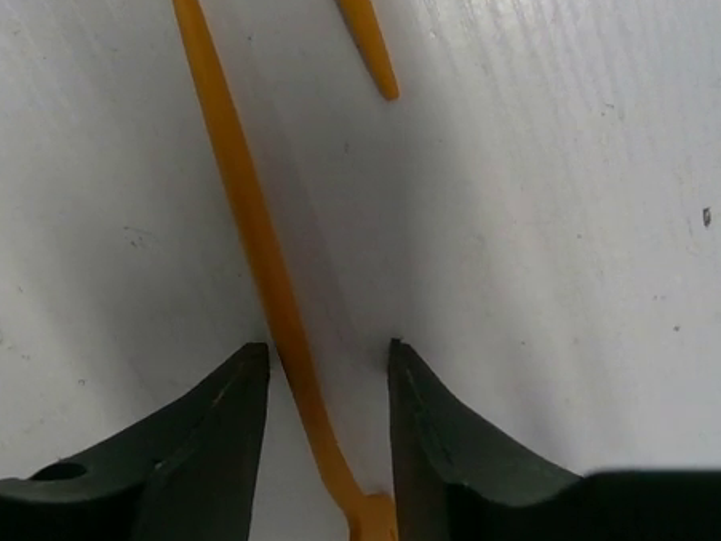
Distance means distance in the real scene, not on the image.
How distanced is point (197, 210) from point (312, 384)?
0.050 metres

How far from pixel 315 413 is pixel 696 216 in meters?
0.096

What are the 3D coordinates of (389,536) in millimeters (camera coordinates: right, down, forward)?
(8, 75, 173)

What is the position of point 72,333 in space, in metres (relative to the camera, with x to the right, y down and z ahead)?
(-0.067, 0.015, 0.144)

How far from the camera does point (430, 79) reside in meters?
0.118

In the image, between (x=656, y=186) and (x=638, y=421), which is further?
(x=638, y=421)

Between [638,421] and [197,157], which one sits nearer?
[197,157]

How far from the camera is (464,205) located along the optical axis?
0.130 meters

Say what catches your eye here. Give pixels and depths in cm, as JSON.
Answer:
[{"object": "orange plastic fork", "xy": [261, 237], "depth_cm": 13.2}]

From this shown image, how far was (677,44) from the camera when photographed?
0.380 feet

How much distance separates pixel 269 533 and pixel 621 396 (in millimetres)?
102

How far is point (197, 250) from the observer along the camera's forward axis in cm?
13.4

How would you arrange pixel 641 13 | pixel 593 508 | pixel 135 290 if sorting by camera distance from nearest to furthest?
pixel 593 508
pixel 641 13
pixel 135 290

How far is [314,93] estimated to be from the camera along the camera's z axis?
4.70 inches

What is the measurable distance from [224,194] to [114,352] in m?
0.050

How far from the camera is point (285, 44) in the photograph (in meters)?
0.115

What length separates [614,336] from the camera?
0.145 metres

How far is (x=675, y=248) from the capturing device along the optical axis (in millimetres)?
135
